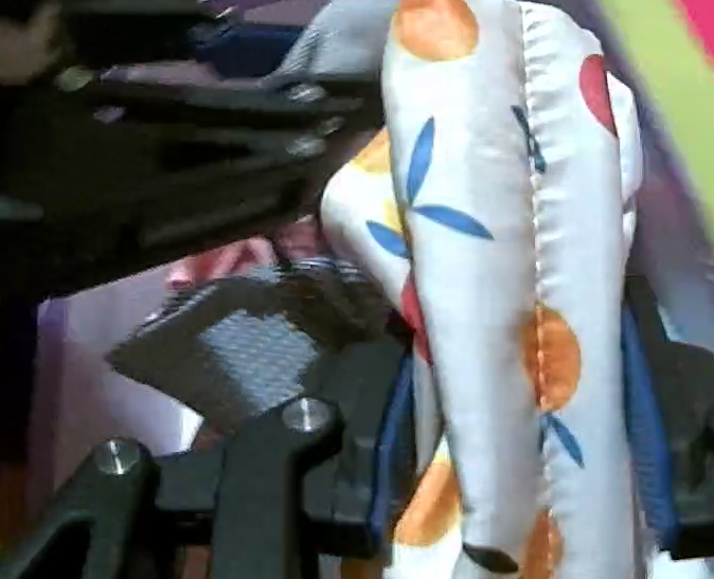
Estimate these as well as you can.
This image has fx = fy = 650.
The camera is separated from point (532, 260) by 3 inches.
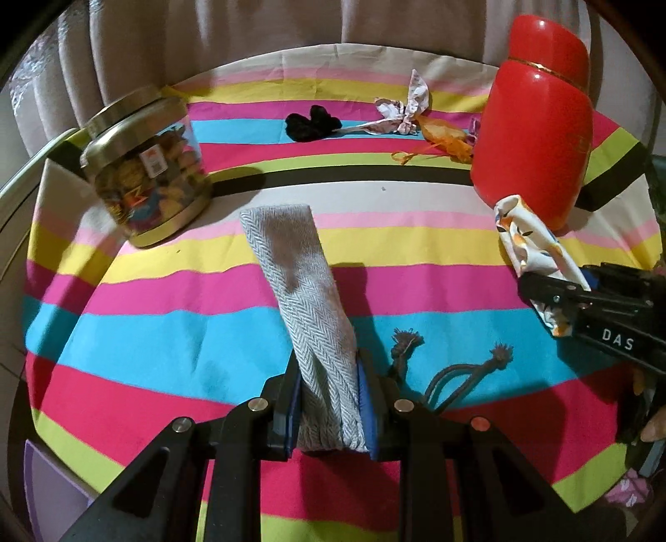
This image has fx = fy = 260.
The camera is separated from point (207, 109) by 14 inches.
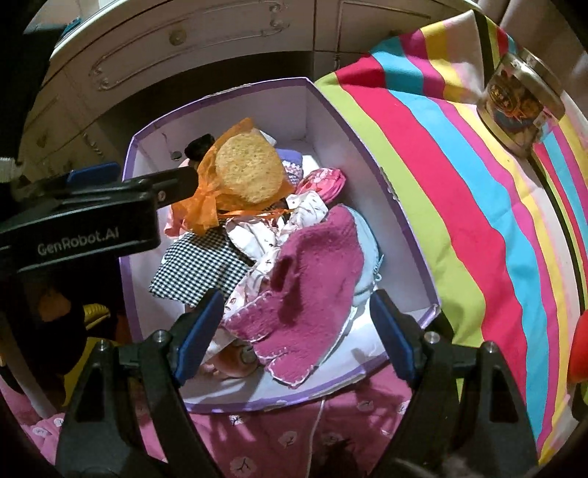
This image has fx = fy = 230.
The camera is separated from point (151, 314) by 6 inches.
